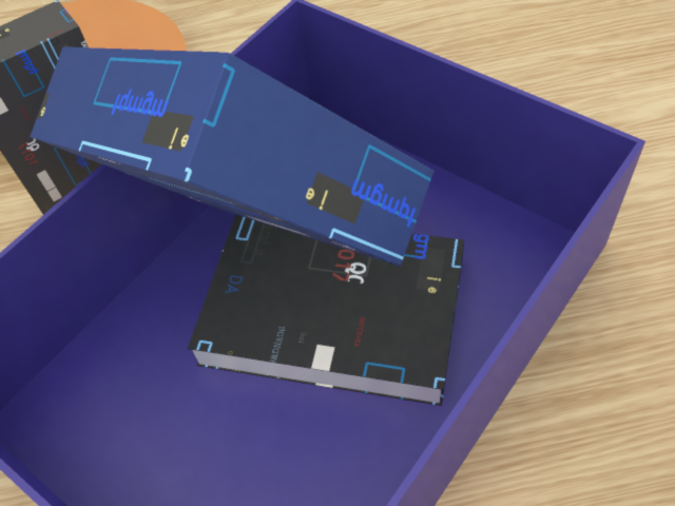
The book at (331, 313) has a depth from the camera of 53.2 centimeters.
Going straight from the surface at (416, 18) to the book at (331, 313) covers 37.9 centimeters.
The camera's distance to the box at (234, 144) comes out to 35.8 centimeters.
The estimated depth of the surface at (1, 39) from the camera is 51.5 centimeters.
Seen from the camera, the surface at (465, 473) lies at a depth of 49.0 centimeters.
